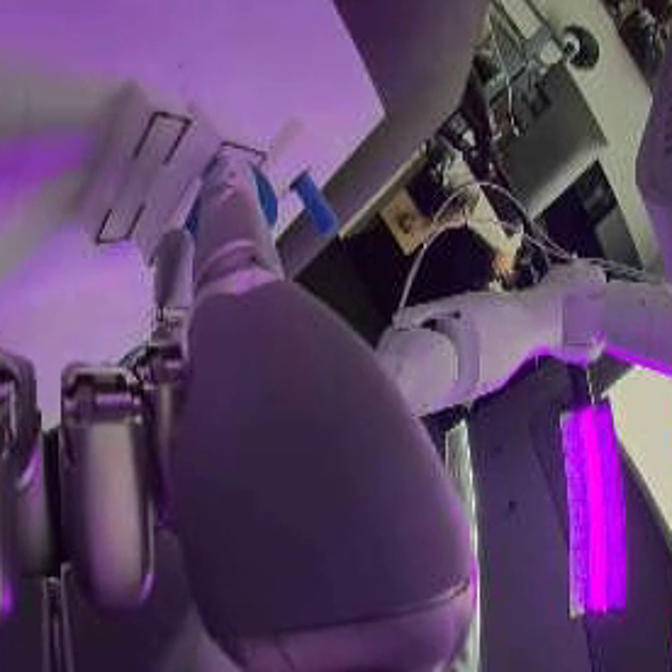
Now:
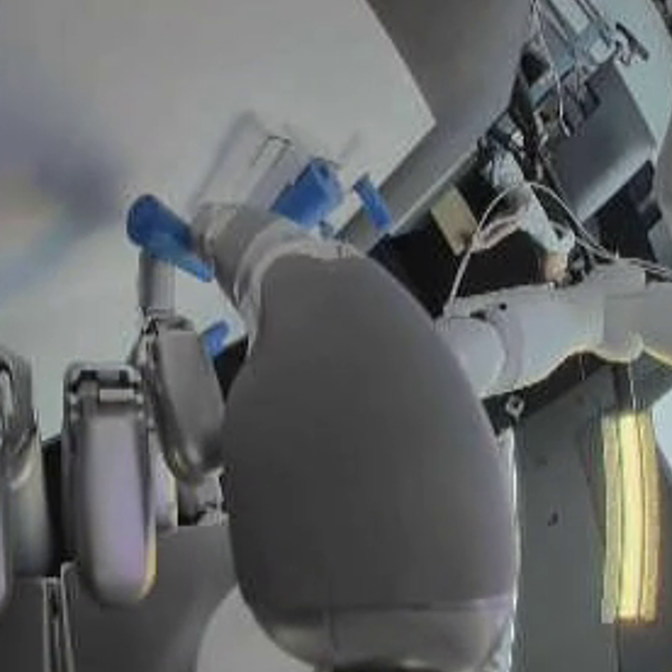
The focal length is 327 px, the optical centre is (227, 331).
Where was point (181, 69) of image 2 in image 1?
[12, 23]
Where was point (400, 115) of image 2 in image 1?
[344, 102]
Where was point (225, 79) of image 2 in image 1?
[85, 34]
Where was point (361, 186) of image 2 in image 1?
[301, 185]
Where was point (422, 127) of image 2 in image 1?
[371, 122]
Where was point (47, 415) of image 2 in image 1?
out of view
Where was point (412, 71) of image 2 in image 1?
[358, 48]
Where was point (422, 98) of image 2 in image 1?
[374, 90]
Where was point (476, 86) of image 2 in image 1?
[429, 79]
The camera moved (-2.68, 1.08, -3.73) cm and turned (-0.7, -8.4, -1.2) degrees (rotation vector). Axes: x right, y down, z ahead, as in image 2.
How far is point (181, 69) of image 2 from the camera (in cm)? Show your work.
In image 1: (12, 23)
Lens distortion: too large to triangulate
Depth ≈ 10.0 cm
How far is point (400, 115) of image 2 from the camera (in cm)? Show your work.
In image 1: (344, 102)
Lens distortion: too large to triangulate
Depth ≈ 22.8 cm
